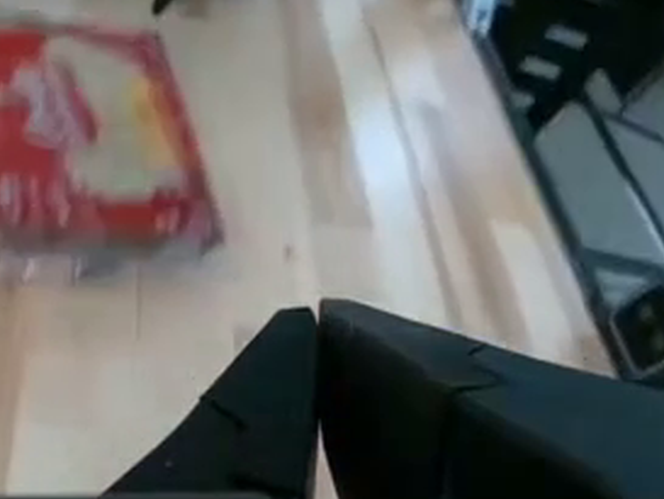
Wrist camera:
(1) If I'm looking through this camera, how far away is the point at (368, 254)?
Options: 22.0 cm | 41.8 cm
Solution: 41.8 cm
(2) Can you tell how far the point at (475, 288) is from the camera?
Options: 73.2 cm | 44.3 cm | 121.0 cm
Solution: 44.3 cm
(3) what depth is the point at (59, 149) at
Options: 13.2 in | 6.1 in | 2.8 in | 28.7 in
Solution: 13.2 in
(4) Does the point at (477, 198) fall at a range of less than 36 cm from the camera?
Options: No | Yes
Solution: No
